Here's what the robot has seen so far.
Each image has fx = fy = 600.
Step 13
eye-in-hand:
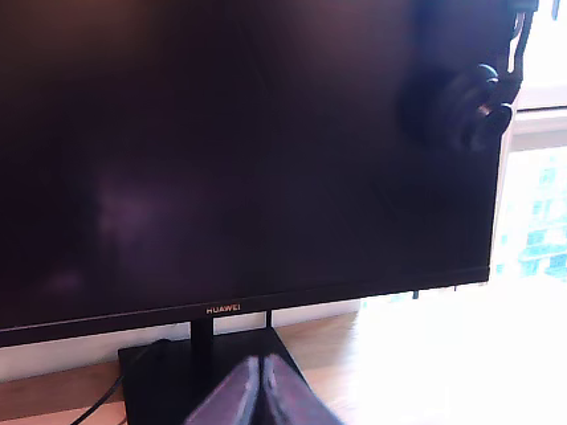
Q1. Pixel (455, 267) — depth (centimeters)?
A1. 57.1 cm

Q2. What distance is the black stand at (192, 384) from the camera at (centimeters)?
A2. 58.0 cm

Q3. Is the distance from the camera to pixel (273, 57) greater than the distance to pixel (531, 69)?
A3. no

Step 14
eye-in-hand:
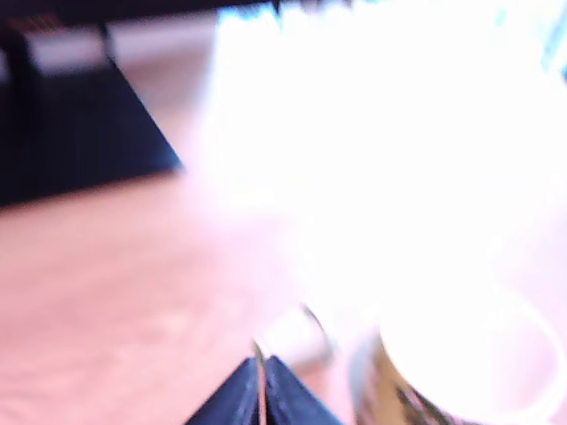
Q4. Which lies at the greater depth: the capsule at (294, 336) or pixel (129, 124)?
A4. pixel (129, 124)

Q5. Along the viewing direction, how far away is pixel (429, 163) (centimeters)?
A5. 51.0 cm

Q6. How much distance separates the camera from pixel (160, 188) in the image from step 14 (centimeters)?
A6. 44.2 cm

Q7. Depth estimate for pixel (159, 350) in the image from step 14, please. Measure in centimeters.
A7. 33.8 cm

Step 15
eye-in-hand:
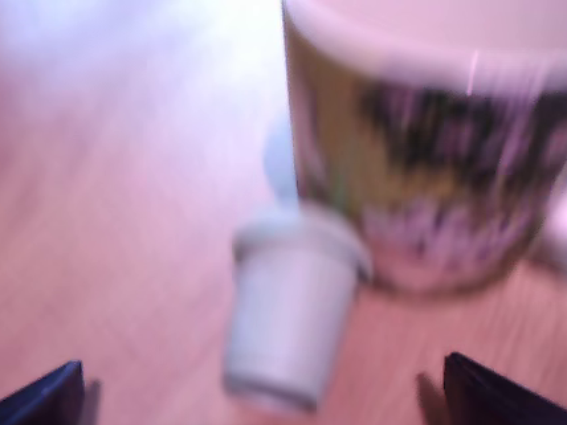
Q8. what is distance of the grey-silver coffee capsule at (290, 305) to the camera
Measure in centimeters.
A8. 13.3 cm

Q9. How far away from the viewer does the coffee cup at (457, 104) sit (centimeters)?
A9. 11.5 cm

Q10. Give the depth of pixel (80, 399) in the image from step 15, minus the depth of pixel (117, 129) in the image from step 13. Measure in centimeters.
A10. -30.6 cm

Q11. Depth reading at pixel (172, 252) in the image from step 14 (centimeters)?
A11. 39.6 cm

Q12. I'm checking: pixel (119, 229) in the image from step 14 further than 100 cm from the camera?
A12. no

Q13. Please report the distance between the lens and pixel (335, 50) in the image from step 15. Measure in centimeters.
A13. 12.0 cm

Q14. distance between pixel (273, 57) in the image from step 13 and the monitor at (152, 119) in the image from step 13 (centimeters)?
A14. 10.1 cm

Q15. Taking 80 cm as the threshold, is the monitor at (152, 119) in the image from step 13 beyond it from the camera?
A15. no

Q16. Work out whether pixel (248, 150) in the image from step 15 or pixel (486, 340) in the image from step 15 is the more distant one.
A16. pixel (248, 150) in the image from step 15

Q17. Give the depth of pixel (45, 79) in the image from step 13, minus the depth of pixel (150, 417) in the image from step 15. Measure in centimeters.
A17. 26.1 cm

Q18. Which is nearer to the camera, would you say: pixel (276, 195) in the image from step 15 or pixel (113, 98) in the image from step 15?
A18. pixel (276, 195) in the image from step 15

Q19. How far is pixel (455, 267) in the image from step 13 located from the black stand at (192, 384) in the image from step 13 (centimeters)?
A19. 27.4 cm

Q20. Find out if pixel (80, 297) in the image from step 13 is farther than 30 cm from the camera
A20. yes

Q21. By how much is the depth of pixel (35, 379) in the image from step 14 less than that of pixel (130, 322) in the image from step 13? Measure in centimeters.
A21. 16.2 cm

